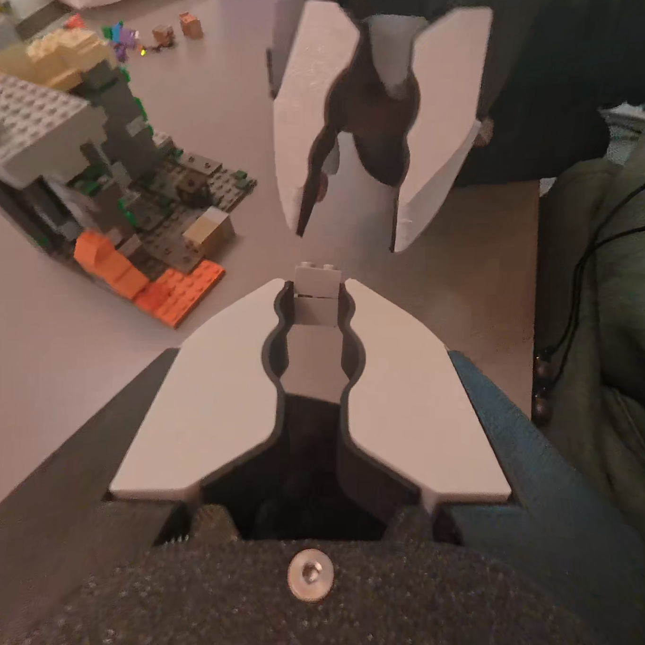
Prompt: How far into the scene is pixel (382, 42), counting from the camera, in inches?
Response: 7.2 inches

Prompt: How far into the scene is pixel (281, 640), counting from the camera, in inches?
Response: 1.7 inches

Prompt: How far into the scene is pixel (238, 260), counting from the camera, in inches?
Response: 9.7 inches

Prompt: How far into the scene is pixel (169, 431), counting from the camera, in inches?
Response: 2.9 inches

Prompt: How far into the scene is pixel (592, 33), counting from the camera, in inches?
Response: 9.3 inches

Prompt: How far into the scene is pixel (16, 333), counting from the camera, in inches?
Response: 8.9 inches

